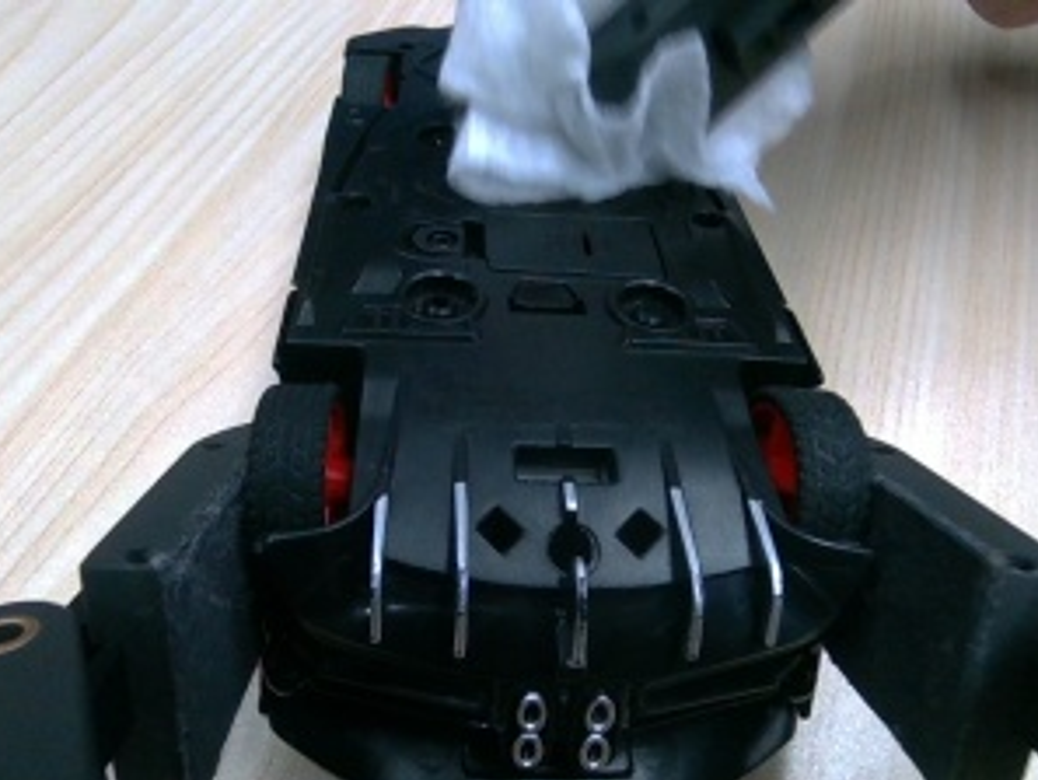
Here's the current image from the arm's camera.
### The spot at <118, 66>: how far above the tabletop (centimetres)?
0.0

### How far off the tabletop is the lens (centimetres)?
11.3

